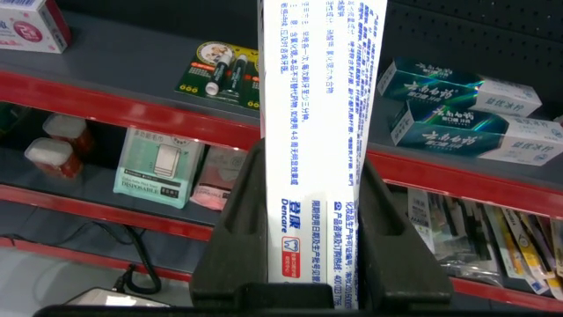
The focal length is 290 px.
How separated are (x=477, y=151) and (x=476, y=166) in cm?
2.0

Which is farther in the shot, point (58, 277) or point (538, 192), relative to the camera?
point (58, 277)

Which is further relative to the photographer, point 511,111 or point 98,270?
point 98,270

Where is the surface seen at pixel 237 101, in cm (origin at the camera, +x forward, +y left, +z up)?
(36.9, 4.8, 7.4)

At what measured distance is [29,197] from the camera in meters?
0.73

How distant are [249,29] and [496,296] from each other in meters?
0.85

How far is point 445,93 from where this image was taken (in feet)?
1.31

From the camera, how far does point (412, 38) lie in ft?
1.80

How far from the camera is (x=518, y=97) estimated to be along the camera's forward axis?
0.40m

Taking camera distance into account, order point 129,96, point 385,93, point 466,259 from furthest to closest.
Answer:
1. point 466,259
2. point 385,93
3. point 129,96

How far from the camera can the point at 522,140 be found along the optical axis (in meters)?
0.35

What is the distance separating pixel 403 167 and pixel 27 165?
2.849 ft

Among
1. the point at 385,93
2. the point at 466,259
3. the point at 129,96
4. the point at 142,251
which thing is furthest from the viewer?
the point at 142,251

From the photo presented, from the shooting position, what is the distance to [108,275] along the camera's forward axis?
101.3cm

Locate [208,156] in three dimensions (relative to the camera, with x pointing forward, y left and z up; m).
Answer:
(0.766, 0.175, 0.010)

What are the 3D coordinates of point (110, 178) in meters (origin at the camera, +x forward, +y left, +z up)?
(0.739, 0.417, -0.046)

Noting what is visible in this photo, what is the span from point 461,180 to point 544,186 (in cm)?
10.8

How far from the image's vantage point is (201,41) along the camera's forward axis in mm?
440

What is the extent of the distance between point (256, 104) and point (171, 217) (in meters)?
0.45

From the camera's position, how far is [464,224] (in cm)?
73.9

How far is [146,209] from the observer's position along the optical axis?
2.312 feet

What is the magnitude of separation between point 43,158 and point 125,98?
48.2cm

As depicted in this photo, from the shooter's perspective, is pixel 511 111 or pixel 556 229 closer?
pixel 511 111
